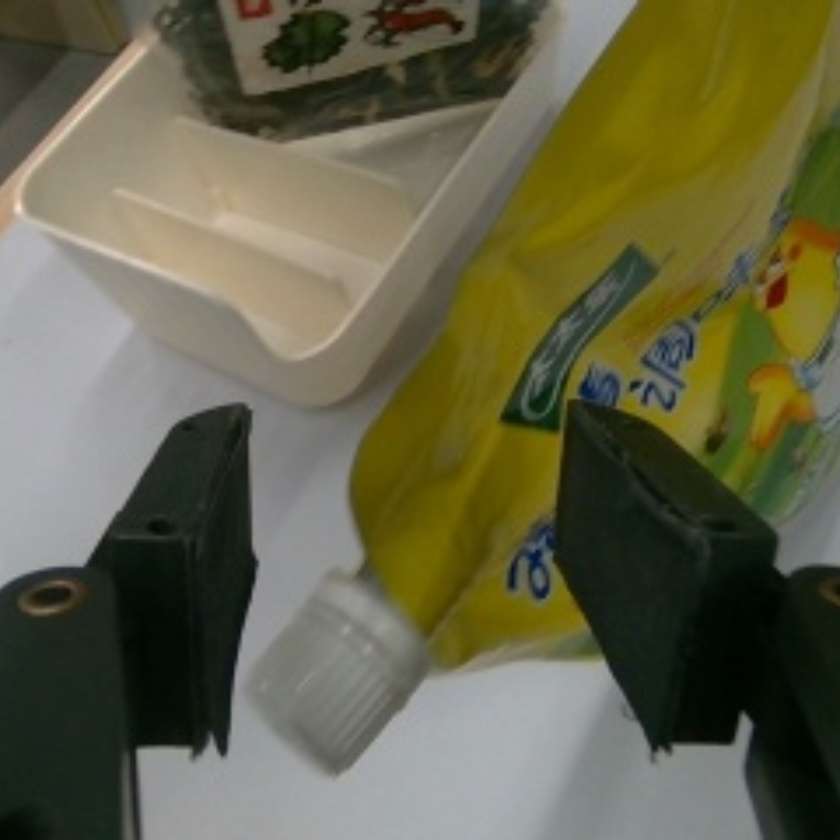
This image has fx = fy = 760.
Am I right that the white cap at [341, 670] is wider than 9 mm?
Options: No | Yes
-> Yes
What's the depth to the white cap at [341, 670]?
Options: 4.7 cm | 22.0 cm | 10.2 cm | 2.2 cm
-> 10.2 cm
